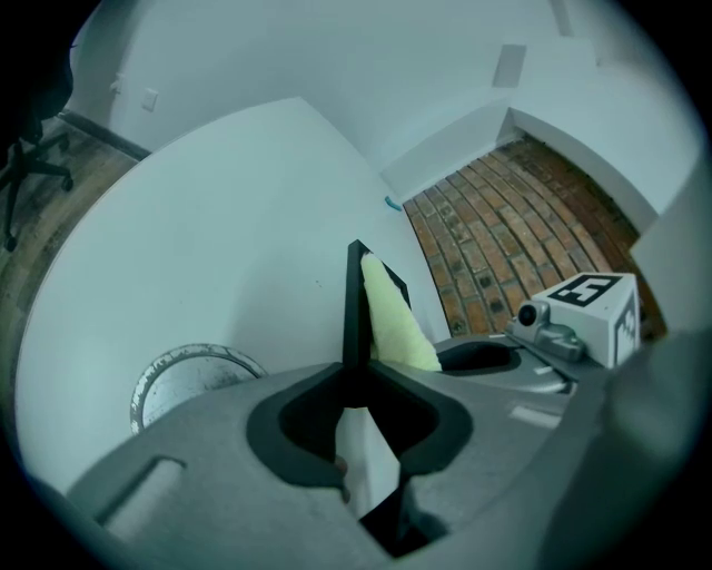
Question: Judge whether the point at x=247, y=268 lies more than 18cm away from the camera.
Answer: Nope

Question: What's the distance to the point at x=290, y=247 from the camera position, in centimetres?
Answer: About 12cm

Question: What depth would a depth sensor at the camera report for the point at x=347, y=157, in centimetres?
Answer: About 37cm

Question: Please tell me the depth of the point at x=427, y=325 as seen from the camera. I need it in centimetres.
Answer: About 29cm

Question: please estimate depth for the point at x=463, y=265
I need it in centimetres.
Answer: About 48cm

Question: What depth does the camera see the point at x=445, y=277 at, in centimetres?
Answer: About 51cm

